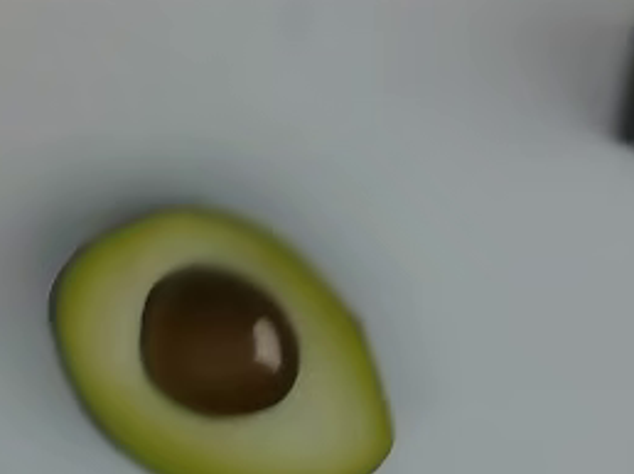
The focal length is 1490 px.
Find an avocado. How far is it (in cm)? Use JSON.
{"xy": [219, 362], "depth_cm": 32.4}
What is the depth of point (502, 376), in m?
0.404
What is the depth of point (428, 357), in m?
0.398
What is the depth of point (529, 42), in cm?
39.1
